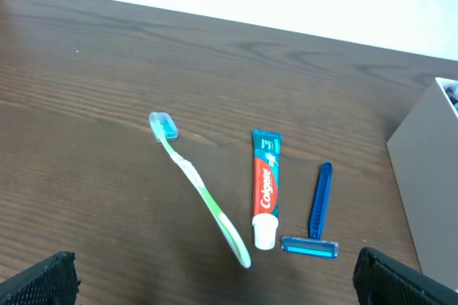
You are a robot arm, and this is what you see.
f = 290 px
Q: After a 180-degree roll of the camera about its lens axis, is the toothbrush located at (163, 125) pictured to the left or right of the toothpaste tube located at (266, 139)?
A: right
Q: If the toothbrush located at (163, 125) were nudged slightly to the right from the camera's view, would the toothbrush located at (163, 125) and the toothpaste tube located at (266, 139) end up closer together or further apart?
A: closer together
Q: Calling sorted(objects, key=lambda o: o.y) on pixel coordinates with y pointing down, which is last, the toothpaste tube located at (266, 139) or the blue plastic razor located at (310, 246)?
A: the blue plastic razor
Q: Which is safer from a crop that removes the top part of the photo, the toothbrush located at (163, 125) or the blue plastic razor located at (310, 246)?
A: the blue plastic razor
